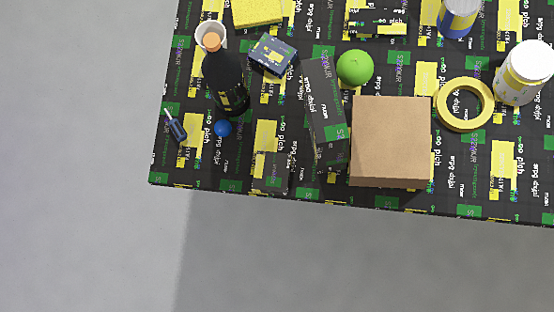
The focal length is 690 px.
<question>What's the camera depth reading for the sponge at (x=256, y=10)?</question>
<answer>Depth: 1.53 m.</answer>
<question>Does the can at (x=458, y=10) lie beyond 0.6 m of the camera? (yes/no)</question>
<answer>Yes.</answer>
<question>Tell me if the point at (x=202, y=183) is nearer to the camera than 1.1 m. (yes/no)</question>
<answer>No.</answer>
